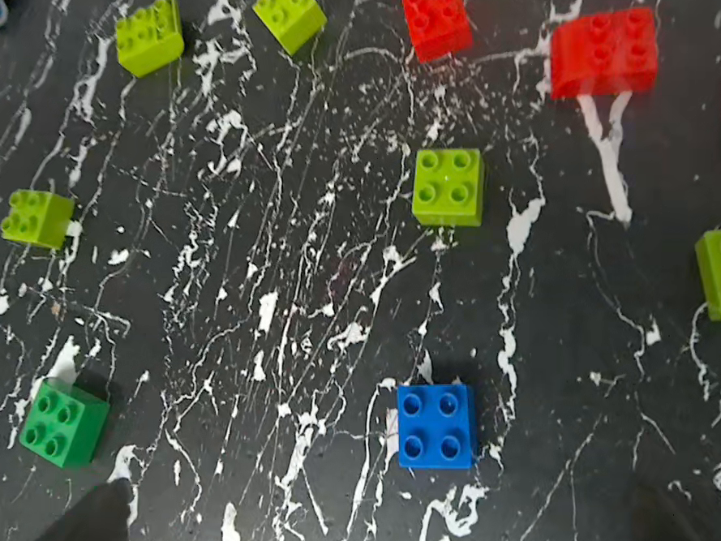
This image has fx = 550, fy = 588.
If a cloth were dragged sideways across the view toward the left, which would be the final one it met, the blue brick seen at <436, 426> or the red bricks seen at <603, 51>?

the blue brick

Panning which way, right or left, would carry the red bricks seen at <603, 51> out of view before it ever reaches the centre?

left

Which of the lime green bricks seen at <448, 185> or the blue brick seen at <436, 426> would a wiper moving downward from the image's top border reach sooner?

the lime green bricks

